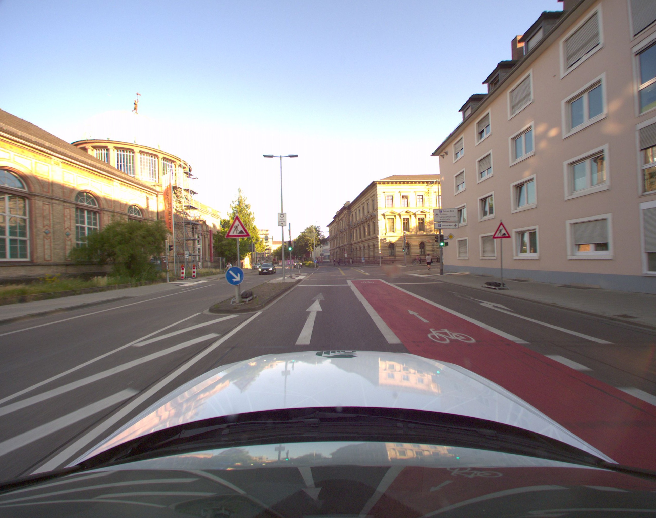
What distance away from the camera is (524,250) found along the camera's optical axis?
46.0 feet

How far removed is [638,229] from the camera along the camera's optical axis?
8443mm

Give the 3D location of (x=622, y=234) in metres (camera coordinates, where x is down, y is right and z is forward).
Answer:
(-0.81, 10.53, 8.91)

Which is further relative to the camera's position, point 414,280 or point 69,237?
point 69,237

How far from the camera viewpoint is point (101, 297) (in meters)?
12.3

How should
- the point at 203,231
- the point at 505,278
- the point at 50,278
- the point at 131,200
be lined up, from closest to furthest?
1. the point at 505,278
2. the point at 50,278
3. the point at 131,200
4. the point at 203,231

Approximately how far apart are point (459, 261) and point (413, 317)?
648 inches

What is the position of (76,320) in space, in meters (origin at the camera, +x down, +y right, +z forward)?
(1.90, -7.88, 7.54)

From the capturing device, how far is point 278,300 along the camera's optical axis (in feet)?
30.2

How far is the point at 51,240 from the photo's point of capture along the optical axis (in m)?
17.5

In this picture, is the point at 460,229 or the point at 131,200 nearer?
the point at 460,229

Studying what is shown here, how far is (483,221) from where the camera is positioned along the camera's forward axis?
16.9m

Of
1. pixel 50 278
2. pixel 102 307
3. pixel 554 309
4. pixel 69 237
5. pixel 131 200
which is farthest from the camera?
pixel 131 200

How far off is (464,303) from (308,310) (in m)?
5.21

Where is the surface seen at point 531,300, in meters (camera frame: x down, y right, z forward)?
(1.45, 6.79, 8.39)

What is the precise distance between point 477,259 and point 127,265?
87.4 ft

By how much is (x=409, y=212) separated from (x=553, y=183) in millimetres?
37477

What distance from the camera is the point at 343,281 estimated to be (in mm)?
16659

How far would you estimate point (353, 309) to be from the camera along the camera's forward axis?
24.7 feet

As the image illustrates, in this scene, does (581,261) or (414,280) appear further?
(414,280)

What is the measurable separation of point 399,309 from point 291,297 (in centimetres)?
442

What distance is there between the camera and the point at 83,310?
9.77 m

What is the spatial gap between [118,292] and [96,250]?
19.8 ft
